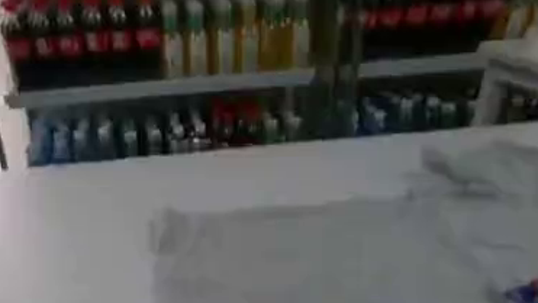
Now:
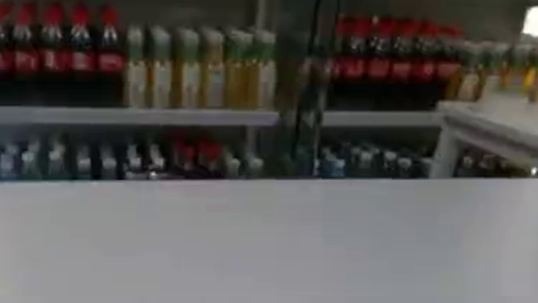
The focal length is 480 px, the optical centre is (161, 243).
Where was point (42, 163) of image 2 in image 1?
[93, 139]
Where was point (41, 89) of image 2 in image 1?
[85, 70]
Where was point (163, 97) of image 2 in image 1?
[200, 66]
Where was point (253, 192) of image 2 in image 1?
[280, 156]
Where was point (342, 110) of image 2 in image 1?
[380, 60]
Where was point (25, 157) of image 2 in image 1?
[76, 135]
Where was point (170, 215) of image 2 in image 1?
[207, 183]
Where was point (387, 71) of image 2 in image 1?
[426, 16]
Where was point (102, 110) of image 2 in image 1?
[143, 84]
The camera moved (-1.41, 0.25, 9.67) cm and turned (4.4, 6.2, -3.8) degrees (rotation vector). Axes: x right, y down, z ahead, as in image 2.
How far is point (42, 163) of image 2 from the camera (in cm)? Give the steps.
Same point in image 1: (93, 139)
Lens distortion: small
With the camera's turn undone = (93, 139) rotated by (-4.4, -6.2, 3.8) degrees = (46, 169)
Disparity in y = 169 − 163 = 6 px, too small to triangulate
Depth by eye ≈ 137.4 cm
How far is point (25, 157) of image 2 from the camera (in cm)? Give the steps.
Same point in image 1: (76, 135)
Lens distortion: small
With the camera's turn undone = (76, 135) rotated by (-4.4, -6.2, 3.8) degrees = (29, 164)
Disparity in y = 164 − 157 = 7 px, too small to triangulate
Depth by eye ≈ 133.0 cm
